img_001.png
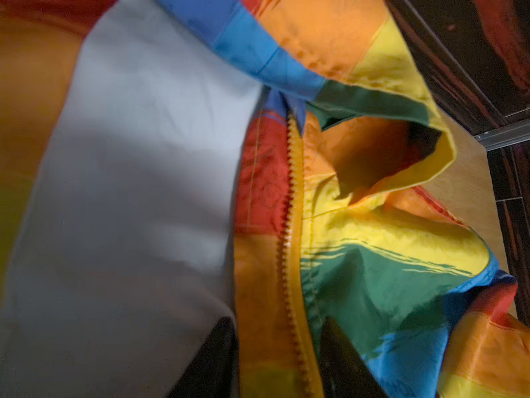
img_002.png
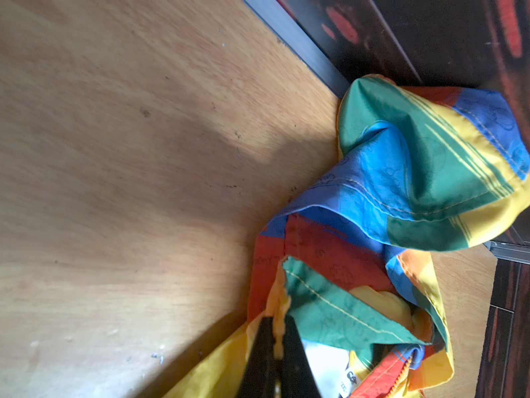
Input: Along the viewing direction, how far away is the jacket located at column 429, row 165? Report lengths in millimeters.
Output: 149
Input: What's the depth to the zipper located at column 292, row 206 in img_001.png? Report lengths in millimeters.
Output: 110
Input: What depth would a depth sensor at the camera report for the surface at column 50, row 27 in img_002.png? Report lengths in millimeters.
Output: 95
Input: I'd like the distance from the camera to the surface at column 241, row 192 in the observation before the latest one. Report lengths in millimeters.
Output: 110
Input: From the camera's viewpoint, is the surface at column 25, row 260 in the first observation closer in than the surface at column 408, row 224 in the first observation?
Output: Yes.
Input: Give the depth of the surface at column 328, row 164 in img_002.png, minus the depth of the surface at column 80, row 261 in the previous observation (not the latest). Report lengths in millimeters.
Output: 102
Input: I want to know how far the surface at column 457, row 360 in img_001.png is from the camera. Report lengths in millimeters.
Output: 160
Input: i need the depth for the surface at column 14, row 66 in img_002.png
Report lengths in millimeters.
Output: 90
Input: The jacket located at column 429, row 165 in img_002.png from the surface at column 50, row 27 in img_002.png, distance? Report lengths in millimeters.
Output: 211
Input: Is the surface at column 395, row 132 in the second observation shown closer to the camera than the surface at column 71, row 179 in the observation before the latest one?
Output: No.
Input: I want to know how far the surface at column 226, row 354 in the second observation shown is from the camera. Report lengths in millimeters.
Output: 133
